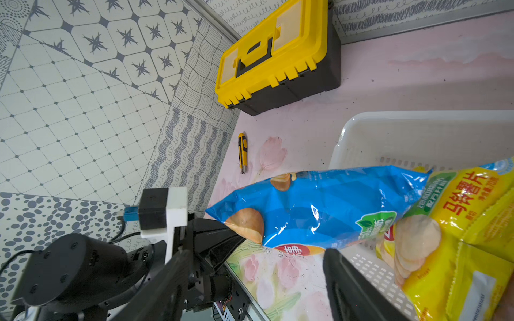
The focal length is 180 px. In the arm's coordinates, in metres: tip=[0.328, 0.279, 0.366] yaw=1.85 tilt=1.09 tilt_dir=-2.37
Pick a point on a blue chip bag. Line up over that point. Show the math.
Blue chip bag: pixel (320, 211)
Where the gripper would land: (379, 251)
Gap right in the picture ≈ -0.001 m
Gap up in the picture ≈ 0.034 m
Picture right, in the arm's axes = (cos(yaw), sin(yaw)) = (cos(1.85), sin(1.85)) = (-0.276, 0.961)
Picture up, in the arm's axes = (-sin(yaw), cos(yaw)) = (-0.961, -0.276)
Move = gap right × picture right + gap up × picture up = -0.001 × (-0.276, 0.961) + 0.034 × (-0.961, -0.276) = (-0.032, -0.010) m
Target = tip + move = (0.328, 0.279) + (-0.032, -0.010) = (0.296, 0.269) m
Length of the move = √((-0.032)² + (-0.010)²) = 0.034 m
Already lined up (within 0.02 m)? 0.034 ≥ 0.02, so no
